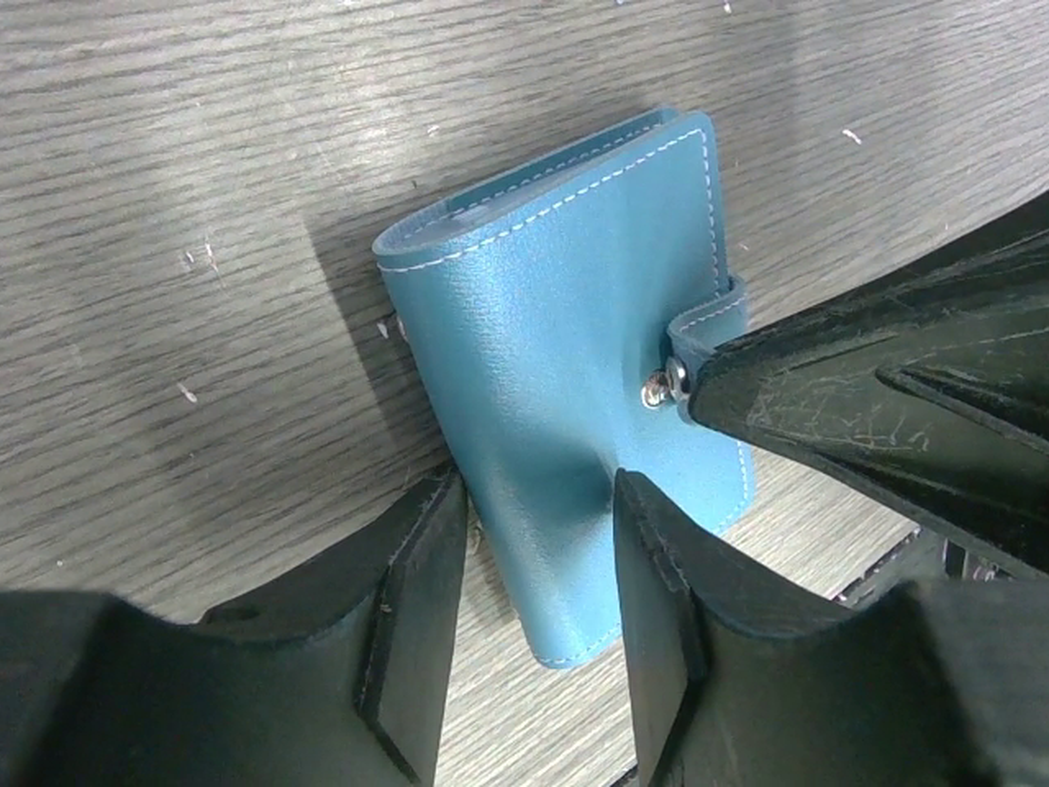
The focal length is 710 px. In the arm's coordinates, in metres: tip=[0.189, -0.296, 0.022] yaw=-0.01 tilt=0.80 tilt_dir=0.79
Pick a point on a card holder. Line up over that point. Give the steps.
Card holder: pixel (556, 330)
Where the gripper would land: (532, 482)
Offset right in the image ≈ -0.001 m
Offset up in the image ≈ 0.035 m
Image right, in the arm's axes = (cos(yaw), sin(yaw)) = (cos(-0.01), sin(-0.01)) = (1.000, -0.010)
Image up, in the arm's axes = (-sin(yaw), cos(yaw)) = (0.010, 1.000)
Move = offset right · image right + offset up · image up = -0.001 · (1.000, -0.010) + 0.035 · (0.010, 1.000) = (-0.001, 0.035) m
New position = tip + move = (0.189, -0.296) + (-0.001, 0.035) = (0.188, -0.261) m
Distance to move = √((-0.001)² + 0.035²) = 0.035 m
Already lined up (within 0.02 m)? 0.035 ≥ 0.02, so no
